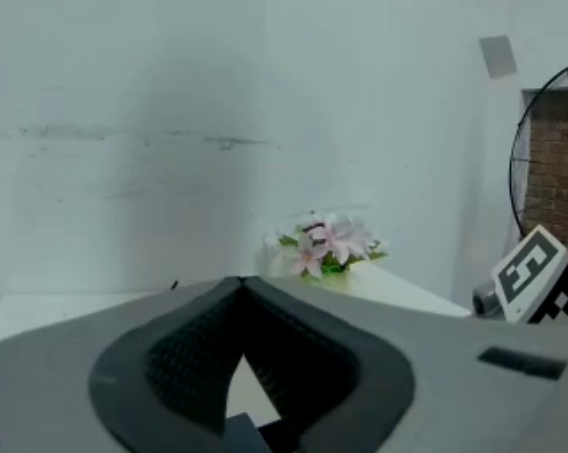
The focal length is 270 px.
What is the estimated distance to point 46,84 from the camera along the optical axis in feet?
0.895

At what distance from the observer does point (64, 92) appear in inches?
11.56

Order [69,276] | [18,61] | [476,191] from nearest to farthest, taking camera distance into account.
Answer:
[18,61] → [69,276] → [476,191]

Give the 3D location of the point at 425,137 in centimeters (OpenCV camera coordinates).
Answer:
(48.9, -27.6, 84.4)

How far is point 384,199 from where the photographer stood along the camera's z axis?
2.573ft

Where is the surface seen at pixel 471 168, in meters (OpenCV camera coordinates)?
(0.881, -0.217, 1.145)

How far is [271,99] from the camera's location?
1.626 feet

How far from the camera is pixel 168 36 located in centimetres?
34.9

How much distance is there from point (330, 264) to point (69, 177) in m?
0.457

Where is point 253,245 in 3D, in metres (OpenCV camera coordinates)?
(-0.062, 0.040, 0.575)

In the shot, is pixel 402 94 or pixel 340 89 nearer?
pixel 340 89

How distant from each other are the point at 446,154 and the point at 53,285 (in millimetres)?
1239

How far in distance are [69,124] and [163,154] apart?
6.56 inches

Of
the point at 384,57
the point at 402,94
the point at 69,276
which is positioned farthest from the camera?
the point at 402,94

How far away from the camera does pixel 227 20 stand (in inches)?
15.44

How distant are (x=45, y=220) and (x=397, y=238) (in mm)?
919

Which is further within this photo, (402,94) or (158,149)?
(402,94)

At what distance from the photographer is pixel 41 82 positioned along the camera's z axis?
0.267 m

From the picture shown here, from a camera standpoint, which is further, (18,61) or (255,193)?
(255,193)

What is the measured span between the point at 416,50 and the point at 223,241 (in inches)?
32.92

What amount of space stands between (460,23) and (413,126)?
674mm

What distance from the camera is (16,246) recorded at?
32.7cm

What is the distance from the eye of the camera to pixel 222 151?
47.4 centimetres
